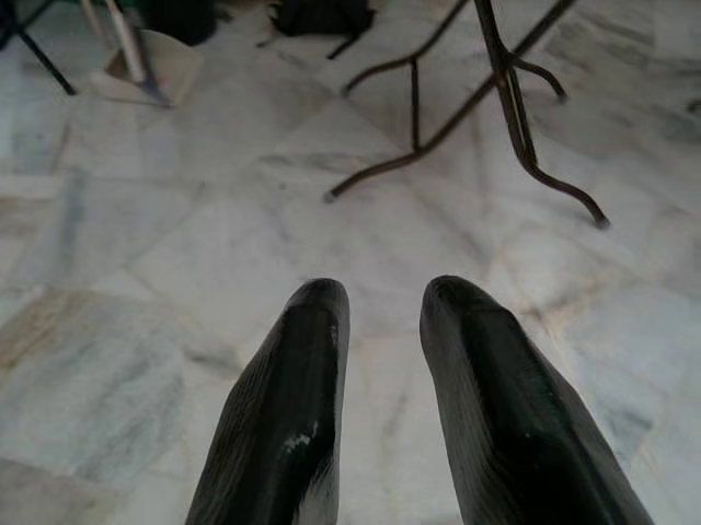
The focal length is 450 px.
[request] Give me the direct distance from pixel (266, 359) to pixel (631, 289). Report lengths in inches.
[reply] 41.8
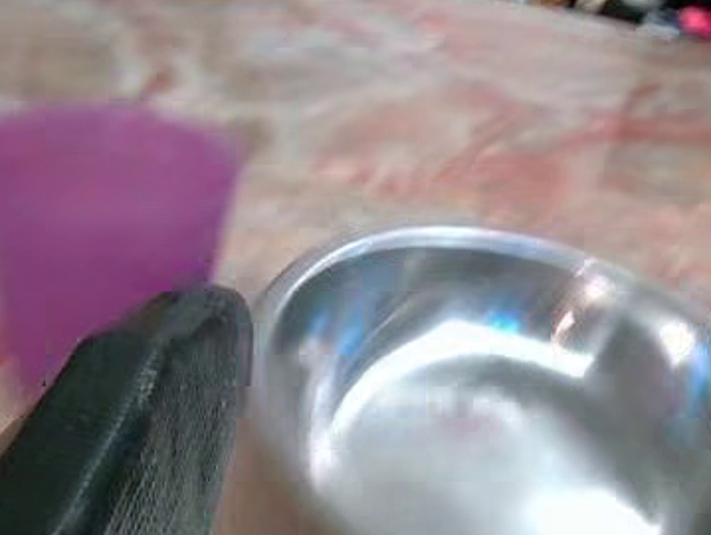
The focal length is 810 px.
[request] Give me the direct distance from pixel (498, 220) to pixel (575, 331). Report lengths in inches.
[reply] 5.5
